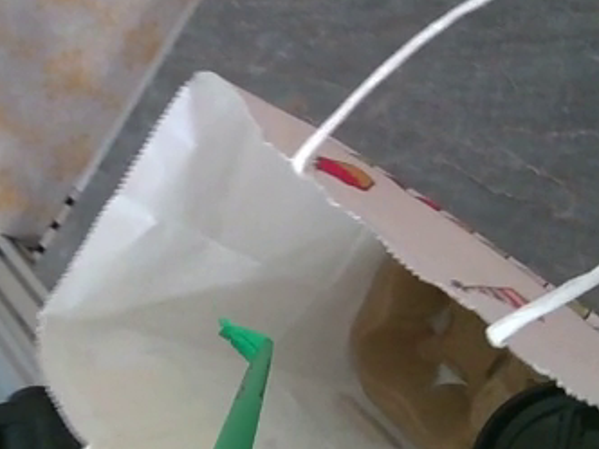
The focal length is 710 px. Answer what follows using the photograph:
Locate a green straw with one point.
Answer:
(242, 401)

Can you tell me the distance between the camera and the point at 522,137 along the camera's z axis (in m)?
0.47

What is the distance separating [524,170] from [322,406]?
19.9 centimetres

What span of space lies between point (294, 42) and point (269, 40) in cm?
2.7

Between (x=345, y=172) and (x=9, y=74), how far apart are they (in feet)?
1.71

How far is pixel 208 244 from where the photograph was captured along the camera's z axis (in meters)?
0.30

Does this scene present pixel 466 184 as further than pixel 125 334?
Yes

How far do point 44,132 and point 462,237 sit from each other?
0.57 metres

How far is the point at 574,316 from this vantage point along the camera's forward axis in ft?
0.70

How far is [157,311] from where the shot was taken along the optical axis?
302 millimetres

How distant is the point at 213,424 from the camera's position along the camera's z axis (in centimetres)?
28.1

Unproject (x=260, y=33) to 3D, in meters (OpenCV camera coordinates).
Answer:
(-0.035, -0.166, 0.615)

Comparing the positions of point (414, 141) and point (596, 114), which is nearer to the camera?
point (596, 114)

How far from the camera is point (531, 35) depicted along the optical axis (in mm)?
487

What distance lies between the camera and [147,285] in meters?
0.29

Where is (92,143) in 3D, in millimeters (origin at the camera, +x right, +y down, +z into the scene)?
(-226, -89, 753)

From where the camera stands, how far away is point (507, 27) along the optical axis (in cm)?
49.7

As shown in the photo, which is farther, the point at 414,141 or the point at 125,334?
the point at 414,141
